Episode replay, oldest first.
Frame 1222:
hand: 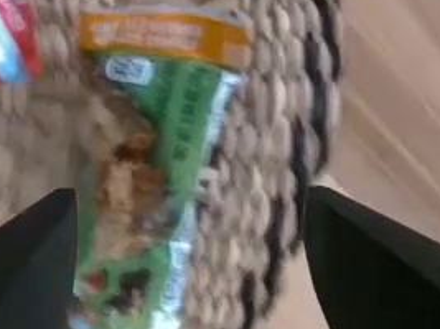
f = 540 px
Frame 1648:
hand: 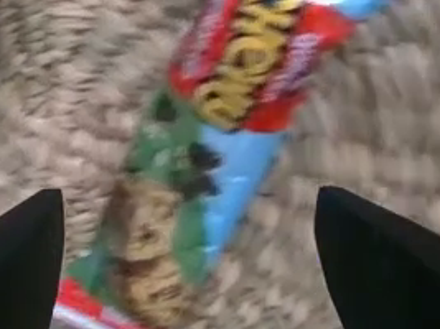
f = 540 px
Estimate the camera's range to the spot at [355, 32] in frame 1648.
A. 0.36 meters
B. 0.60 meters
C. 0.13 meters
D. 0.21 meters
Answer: C.
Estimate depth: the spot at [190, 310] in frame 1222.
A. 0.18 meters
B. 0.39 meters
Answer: A.
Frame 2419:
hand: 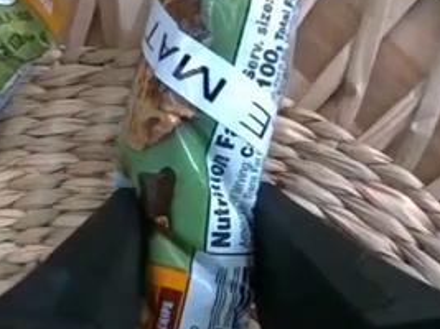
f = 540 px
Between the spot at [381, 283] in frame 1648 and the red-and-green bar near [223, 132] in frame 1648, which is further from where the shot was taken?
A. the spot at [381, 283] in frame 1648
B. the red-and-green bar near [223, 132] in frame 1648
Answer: B.
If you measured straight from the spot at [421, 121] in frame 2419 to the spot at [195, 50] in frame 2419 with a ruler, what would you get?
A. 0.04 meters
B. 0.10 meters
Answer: A.
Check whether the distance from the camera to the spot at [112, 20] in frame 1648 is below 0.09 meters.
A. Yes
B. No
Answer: B.
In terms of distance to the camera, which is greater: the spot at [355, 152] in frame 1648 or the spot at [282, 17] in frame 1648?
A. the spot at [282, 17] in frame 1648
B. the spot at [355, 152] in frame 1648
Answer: B.
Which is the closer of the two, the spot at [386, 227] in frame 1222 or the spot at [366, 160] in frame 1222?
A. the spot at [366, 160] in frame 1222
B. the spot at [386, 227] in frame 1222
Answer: B.
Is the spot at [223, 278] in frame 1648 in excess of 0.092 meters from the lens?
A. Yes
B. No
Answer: A.
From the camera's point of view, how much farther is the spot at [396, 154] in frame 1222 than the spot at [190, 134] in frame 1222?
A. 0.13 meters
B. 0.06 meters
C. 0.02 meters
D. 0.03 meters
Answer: D.
